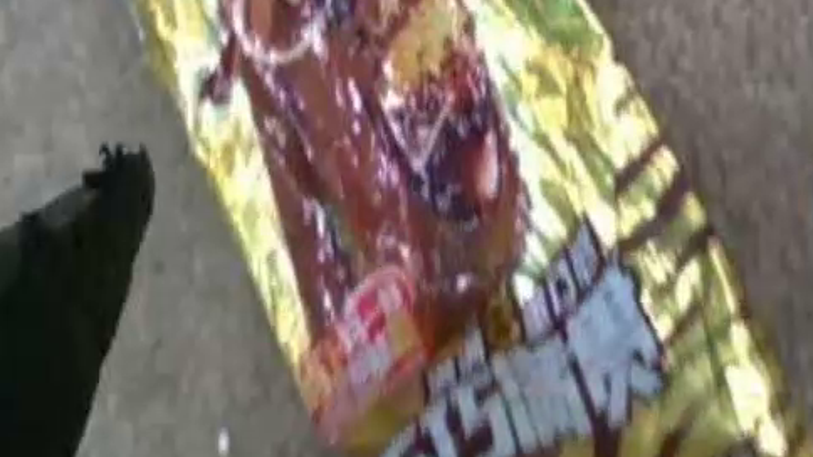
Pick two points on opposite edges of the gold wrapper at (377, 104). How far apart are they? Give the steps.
True span ≈ 7.2 cm
Edge pixels: (216, 185), (585, 1)
Apparent span = √((585 - 216)² + (185 - 1)²) = 412 px
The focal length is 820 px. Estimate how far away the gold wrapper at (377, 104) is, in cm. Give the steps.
Depth = focal length · true span / apparent span = 820 · 7.2 / 412 = 14.3 cm
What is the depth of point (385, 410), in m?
0.146
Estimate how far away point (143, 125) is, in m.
0.157
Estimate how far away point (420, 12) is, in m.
0.147
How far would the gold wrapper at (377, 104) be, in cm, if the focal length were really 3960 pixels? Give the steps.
Depth = focal length · true span / apparent span = 3960 · 7.2 / 412 = 69.2 cm
